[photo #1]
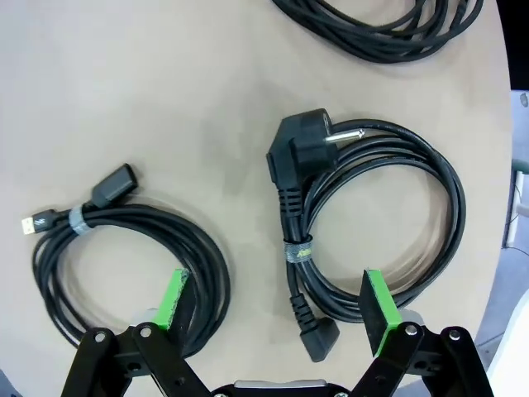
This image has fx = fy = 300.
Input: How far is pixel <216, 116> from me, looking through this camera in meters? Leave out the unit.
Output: 0.179
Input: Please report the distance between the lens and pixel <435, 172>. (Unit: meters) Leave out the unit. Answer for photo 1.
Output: 0.195
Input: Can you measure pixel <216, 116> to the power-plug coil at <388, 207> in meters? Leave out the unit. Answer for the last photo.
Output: 0.137
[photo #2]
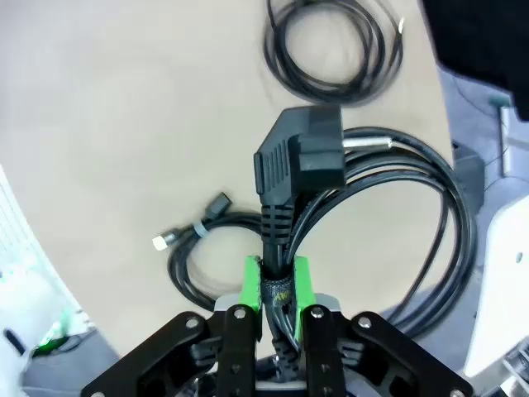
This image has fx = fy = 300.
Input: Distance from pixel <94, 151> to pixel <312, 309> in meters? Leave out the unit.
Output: 0.315
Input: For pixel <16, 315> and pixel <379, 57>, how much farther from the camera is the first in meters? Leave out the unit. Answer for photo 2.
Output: 0.086
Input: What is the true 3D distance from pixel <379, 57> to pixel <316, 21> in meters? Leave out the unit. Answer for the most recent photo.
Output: 0.084
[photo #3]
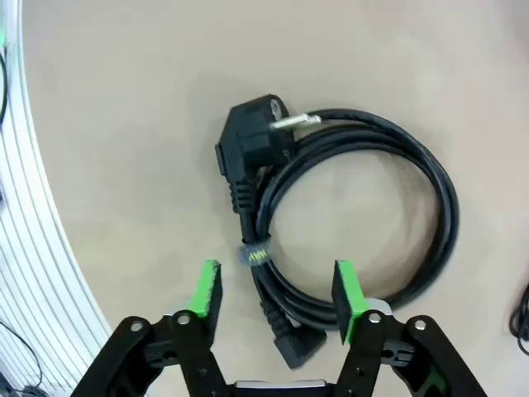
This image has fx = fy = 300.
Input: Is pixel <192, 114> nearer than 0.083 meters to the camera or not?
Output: Nope.
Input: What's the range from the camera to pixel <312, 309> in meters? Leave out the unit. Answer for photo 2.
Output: 0.106
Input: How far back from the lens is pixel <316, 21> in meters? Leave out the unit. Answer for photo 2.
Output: 0.286
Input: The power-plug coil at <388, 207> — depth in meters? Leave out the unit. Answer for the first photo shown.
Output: 0.207
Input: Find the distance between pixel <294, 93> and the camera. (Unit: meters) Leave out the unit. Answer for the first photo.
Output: 0.180
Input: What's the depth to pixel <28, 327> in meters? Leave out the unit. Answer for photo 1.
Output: 0.211
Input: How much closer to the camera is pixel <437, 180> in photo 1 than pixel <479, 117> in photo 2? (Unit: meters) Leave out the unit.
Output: 1.105
